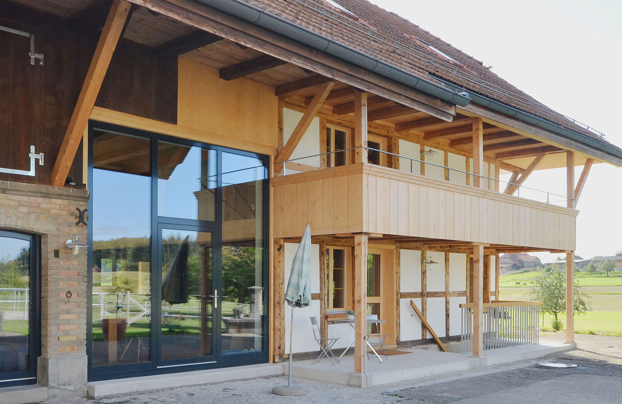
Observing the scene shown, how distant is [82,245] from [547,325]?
2100 centimetres

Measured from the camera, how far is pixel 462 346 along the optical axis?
12683mm

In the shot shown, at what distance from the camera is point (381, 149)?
42.4 feet

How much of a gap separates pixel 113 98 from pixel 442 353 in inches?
288

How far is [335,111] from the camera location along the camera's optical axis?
11676mm

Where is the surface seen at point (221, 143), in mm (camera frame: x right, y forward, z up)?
(-1377, 9910, 911)

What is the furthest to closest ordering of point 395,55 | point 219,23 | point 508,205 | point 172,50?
point 508,205
point 395,55
point 172,50
point 219,23

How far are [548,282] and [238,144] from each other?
609 inches

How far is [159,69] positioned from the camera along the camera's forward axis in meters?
8.95

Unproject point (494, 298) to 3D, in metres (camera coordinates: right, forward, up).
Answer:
(4.73, 16.75, -2.51)

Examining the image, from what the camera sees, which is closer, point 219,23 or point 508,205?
point 219,23

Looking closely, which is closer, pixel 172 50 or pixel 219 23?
pixel 219 23

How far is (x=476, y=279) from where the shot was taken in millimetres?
11322

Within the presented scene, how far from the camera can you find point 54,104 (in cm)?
786

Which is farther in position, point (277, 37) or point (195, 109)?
point (195, 109)

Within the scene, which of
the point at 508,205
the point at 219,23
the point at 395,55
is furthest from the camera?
the point at 508,205

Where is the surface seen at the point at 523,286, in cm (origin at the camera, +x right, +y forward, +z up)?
(1909, 5825, -763)

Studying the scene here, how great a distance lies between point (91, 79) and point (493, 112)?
749cm

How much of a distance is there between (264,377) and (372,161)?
5.13m

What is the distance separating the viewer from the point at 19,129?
24.7ft

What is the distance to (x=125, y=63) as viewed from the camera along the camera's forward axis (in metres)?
8.54

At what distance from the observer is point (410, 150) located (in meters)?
13.8

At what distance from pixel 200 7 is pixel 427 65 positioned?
5667mm
